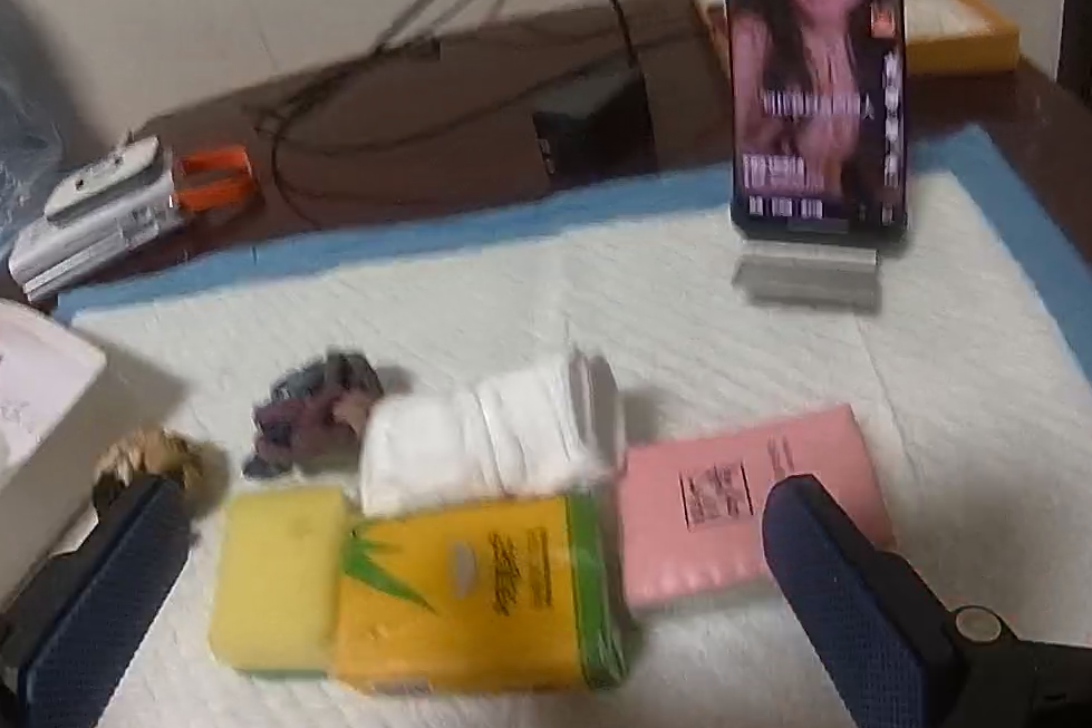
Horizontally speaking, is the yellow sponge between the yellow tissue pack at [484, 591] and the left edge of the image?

yes

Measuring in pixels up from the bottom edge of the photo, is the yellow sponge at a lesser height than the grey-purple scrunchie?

yes

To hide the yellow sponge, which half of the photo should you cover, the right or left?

left

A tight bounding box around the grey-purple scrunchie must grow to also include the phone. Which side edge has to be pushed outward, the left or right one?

right

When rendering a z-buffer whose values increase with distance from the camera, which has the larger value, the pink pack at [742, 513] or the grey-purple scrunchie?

the grey-purple scrunchie

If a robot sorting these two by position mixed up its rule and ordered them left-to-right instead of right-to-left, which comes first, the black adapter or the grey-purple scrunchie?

the grey-purple scrunchie

